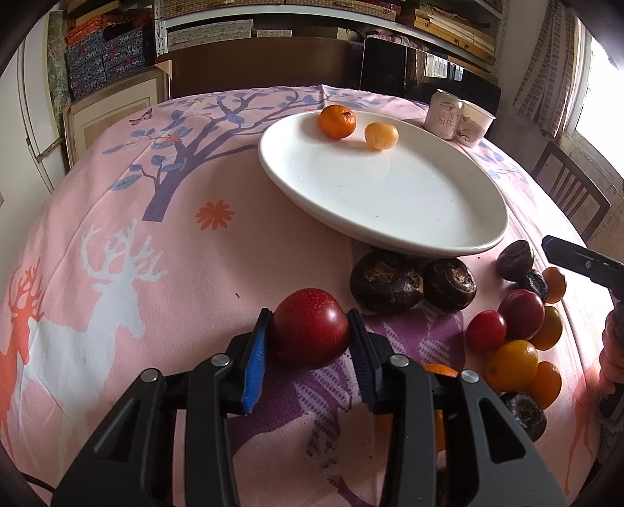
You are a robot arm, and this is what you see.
the spot at 366,261 camera distance = 0.14 m
dist the spot at 430,139 to the spot at 161,195 = 0.34 m
the spot at 279,122 camera depth = 0.23 m
